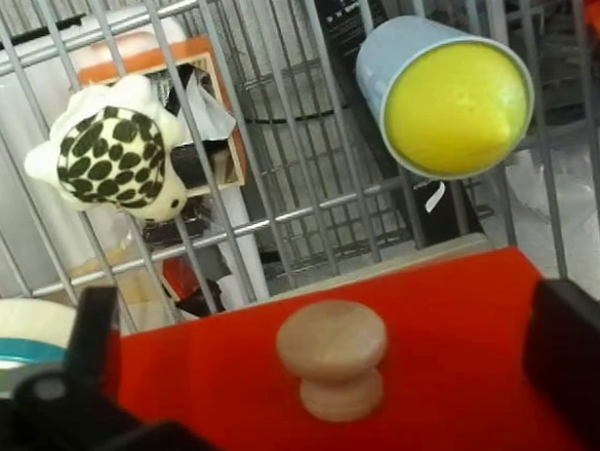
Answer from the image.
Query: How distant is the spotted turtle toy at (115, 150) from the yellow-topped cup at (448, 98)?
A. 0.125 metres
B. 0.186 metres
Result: A
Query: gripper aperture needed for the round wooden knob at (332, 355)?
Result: 0.022 metres
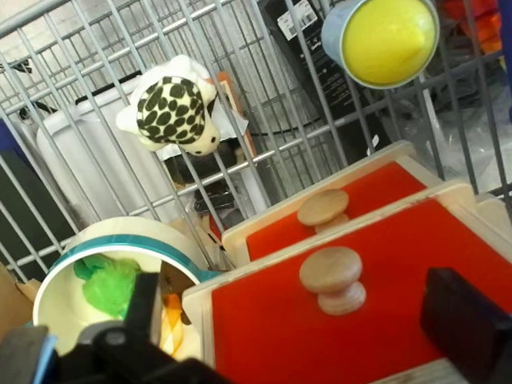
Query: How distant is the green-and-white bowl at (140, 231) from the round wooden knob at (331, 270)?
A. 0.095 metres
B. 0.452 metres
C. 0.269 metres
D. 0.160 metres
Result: D
